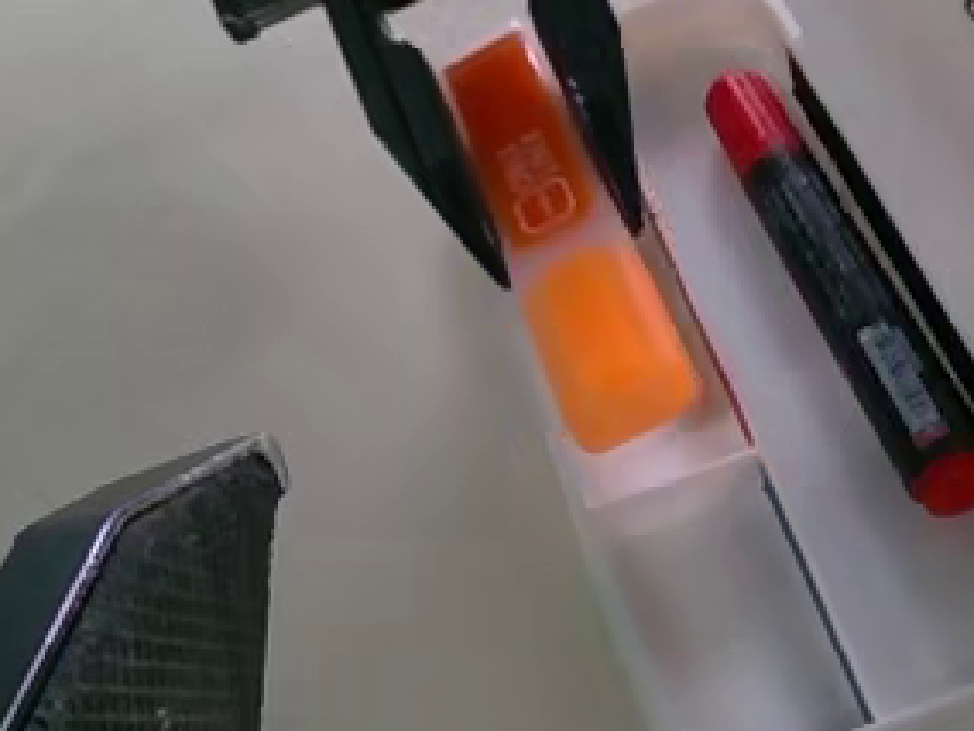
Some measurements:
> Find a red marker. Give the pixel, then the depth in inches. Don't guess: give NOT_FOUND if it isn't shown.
(848, 293), 11 inches
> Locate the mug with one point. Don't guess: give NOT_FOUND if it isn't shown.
NOT_FOUND
